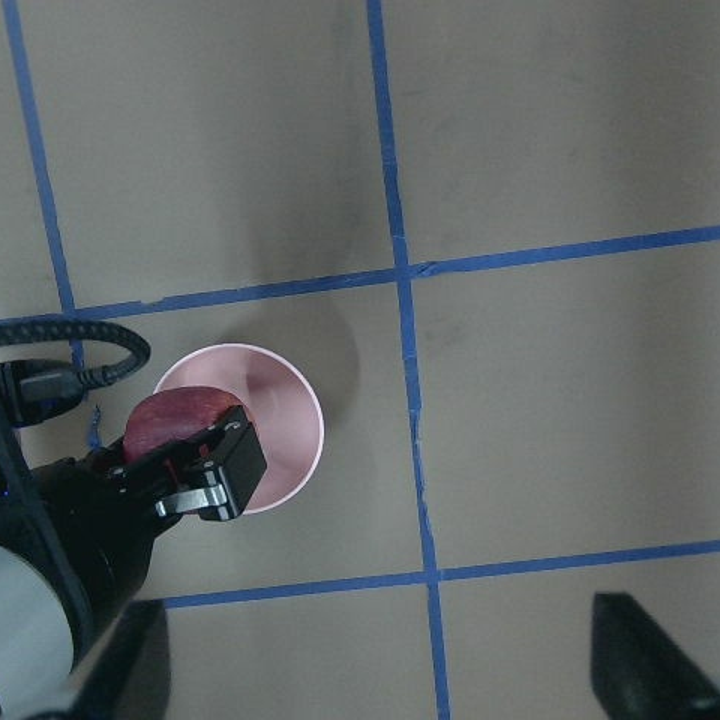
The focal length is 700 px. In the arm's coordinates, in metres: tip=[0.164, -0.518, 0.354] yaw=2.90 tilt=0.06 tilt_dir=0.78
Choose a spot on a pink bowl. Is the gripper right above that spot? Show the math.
Pink bowl: pixel (282, 404)
Spot straight below the gripper: (358, 367)
Offset right in the picture ~ -0.056 m
Offset up in the picture ~ -0.026 m
Picture right, in the arm's axes = (cos(yaw), sin(yaw)) = (cos(2.90), sin(2.90)) = (-0.971, 0.239)
Picture up, in the arm's axes = (-sin(yaw), cos(yaw)) = (-0.239, -0.971)
Move = offset right * picture right + offset up * picture up = -0.056 * (-0.971, 0.239) + (-0.026) * (-0.239, -0.971) = (0.061, 0.012) m
Goal = tip + move = (0.164, -0.518) + (0.061, 0.012) = (0.225, -0.506) m
Length of the move = sqrt(0.061**2 + 0.012**2) = 0.062 m
Lined up (within 0.02 m)? 0.062 >= 0.02, so no
